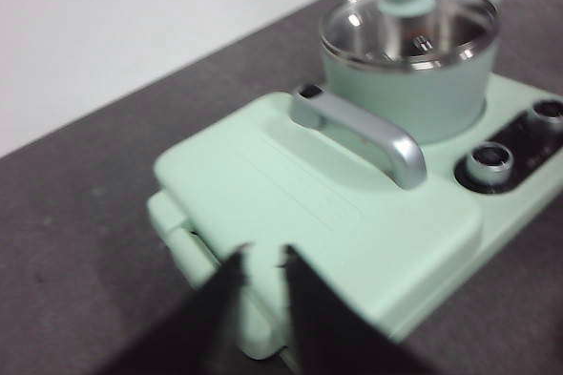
- If the lid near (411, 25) were shoved straight away from the silver handle, which way would it slide in the camera's view, left or right?
= right
- With respect to the silver handle, does a leftward slide of the gripper in the camera image move it toward it or away from it?
= away from it
- When laying out callouts, which side of the lid, right or left, is nearer the gripper?
= left
